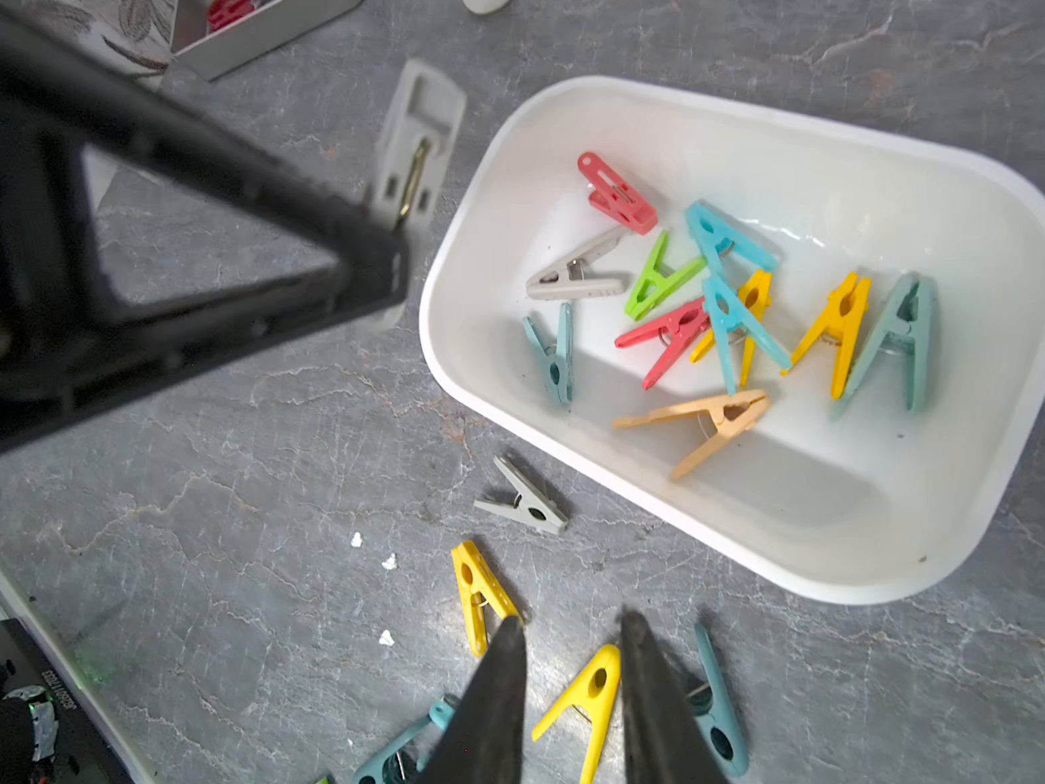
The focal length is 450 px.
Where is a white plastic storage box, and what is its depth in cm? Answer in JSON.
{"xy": [849, 507], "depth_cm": 20.9}
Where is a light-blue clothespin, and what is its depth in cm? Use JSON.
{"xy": [907, 318], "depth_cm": 21.2}
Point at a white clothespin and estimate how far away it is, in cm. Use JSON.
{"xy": [529, 510], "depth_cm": 25.1}
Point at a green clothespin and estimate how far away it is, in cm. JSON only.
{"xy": [654, 287], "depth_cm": 25.7}
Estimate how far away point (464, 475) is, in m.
0.279
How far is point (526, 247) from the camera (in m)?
0.275
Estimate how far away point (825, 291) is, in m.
0.228
